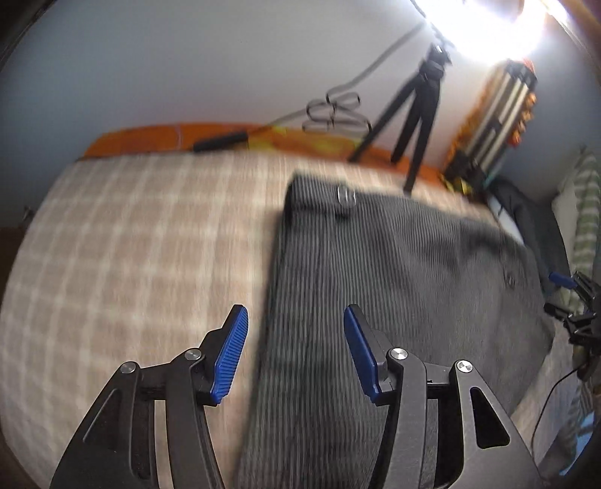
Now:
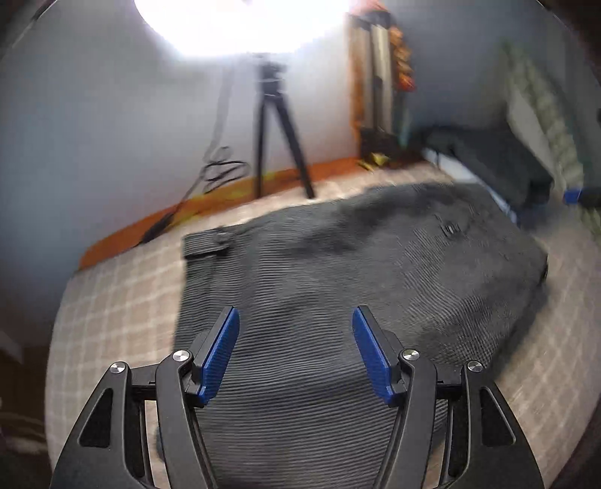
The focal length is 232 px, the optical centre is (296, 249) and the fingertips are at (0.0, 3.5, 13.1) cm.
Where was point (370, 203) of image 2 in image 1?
[476, 232]
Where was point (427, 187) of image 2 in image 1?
[505, 237]
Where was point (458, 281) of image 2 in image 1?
[502, 327]
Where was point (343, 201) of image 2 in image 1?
[460, 219]
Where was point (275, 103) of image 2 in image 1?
[419, 87]
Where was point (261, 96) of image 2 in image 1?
[417, 72]
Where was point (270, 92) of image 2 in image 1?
[428, 75]
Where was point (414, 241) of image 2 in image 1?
[487, 278]
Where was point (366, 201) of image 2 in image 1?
[474, 229]
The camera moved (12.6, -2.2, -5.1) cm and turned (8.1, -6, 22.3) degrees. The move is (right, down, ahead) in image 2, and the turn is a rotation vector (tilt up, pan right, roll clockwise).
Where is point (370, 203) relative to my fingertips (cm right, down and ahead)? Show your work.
Same point in image 1: (476, 232)
Lens distortion: too large to triangulate
Depth by eye ~ 24.4 cm
Right of the camera ~ 8.2 cm
Down from the camera ~ -5.1 cm
Offset = (right, down, depth) - fingertips = (8.2, -5.1, 24.4) - (0.0, 3.5, 13.1) = (8.2, -8.6, 11.3) cm
Between the fingers? no
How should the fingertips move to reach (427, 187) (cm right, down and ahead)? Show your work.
Same point in image 1: (505, 237)
Lens distortion: too large to triangulate
Depth by eye ~ 24.9 cm
Right of the camera ~ 16.3 cm
Down from the camera ~ -7.7 cm
Offset = (right, down, depth) - fingertips = (16.3, -7.7, 24.9) - (0.0, 3.5, 13.1) = (16.3, -11.2, 11.8) cm
Between the fingers? no
